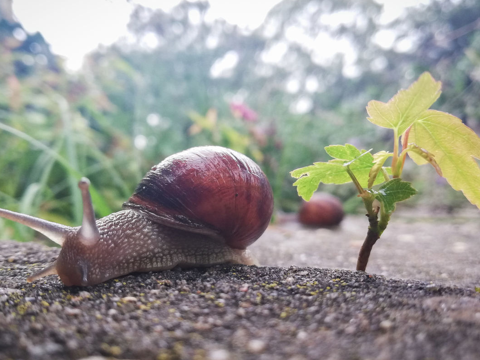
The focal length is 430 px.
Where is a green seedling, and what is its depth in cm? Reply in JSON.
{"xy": [413, 142], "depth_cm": 9.1}
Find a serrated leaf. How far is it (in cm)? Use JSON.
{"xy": [455, 155], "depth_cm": 8.7}
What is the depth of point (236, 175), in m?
0.11
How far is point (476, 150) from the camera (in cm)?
8.5
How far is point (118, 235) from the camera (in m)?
0.10
